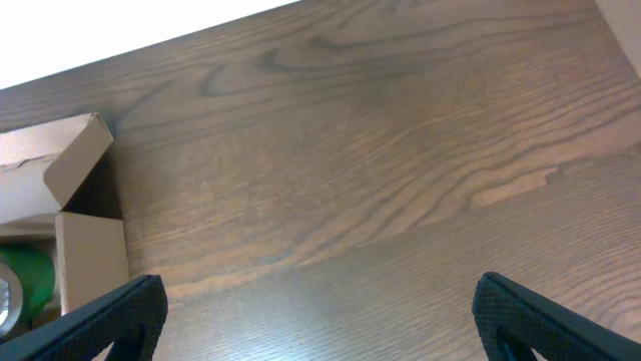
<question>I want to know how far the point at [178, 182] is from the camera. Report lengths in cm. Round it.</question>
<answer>~41 cm</answer>
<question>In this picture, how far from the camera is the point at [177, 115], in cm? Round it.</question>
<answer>~43 cm</answer>
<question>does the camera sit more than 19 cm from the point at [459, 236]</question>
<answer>yes</answer>
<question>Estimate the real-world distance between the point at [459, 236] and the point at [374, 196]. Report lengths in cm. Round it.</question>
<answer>~11 cm</answer>
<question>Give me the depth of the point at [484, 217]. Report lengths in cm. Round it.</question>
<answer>~39 cm</answer>
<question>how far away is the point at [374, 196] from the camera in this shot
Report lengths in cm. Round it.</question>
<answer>~40 cm</answer>
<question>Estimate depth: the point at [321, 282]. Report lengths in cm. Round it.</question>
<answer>~38 cm</answer>
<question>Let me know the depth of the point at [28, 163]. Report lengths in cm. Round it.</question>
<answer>~42 cm</answer>
